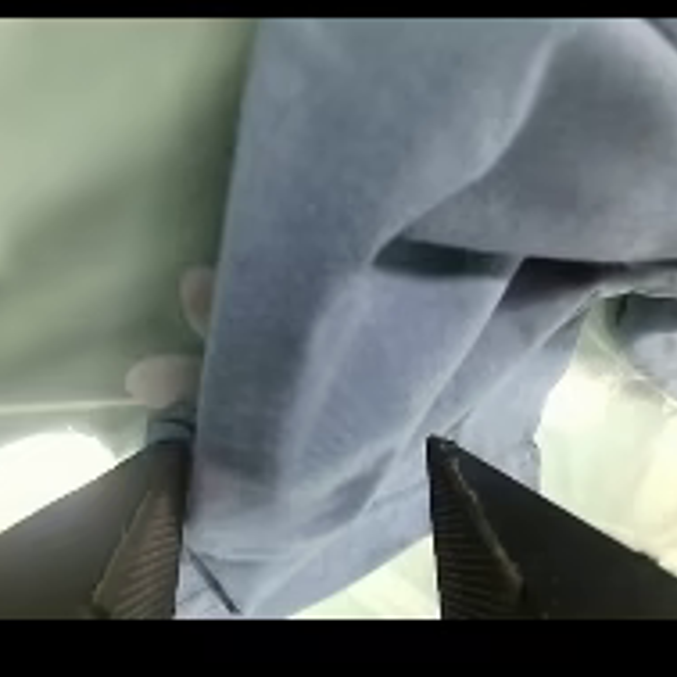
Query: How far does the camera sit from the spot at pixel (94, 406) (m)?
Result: 0.171 meters.
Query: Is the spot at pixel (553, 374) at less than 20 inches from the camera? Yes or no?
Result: Yes.
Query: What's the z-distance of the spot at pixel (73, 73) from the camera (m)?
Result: 0.140 meters.
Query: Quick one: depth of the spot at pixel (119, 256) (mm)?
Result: 162 millimeters.
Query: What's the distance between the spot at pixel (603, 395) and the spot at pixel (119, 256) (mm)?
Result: 255 millimeters.
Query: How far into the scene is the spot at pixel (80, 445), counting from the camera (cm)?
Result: 17.2 centimeters.
